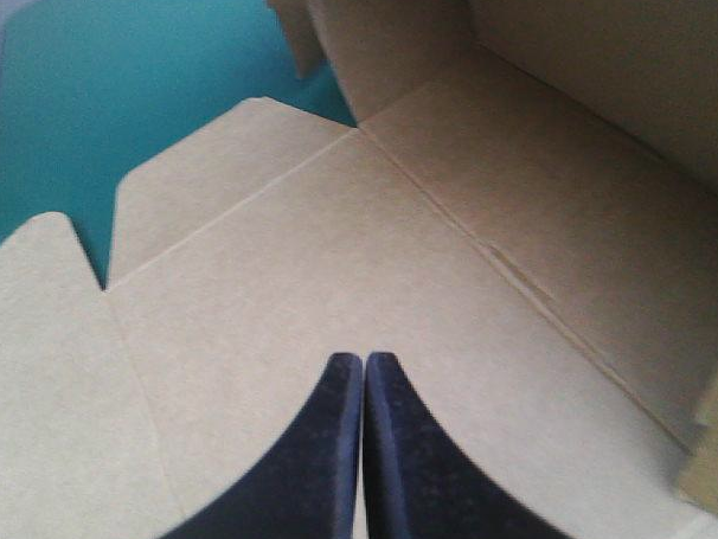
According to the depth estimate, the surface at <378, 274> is 31cm from the camera.
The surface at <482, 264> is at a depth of 29cm.
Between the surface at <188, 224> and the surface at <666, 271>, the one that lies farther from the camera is the surface at <188, 224>.
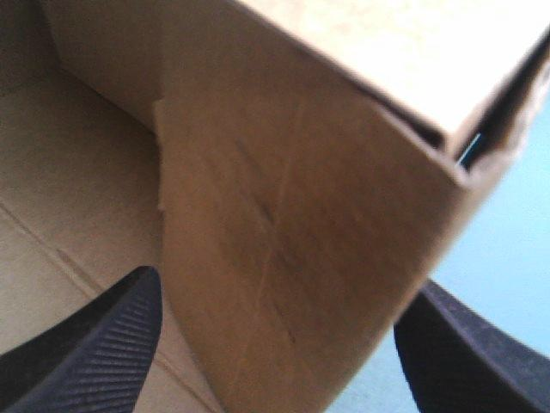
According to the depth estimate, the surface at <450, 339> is 9cm from the camera.
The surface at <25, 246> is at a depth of 23cm.
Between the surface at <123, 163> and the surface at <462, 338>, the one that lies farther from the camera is the surface at <123, 163>.
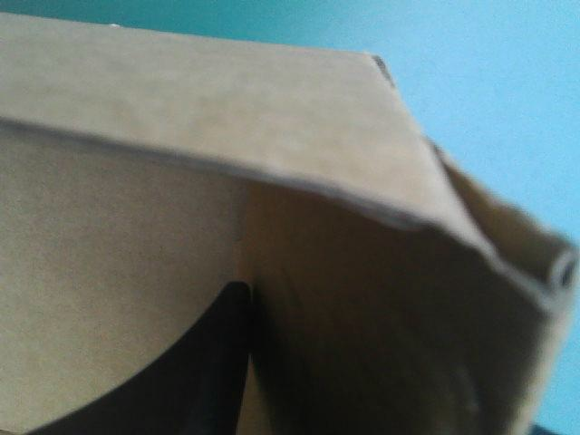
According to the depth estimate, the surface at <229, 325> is 9cm from the camera.
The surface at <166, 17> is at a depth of 19cm.
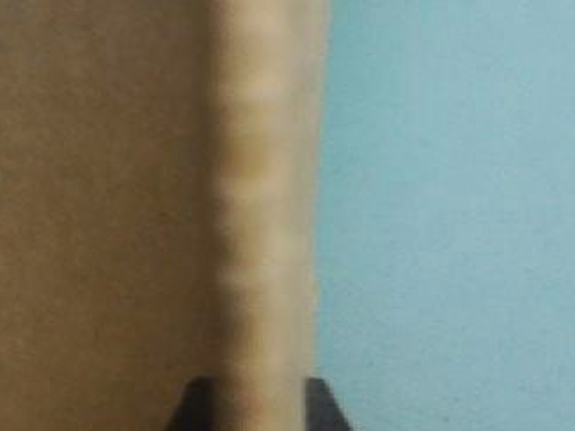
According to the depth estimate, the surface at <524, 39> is 45cm from the camera.
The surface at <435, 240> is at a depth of 40cm.
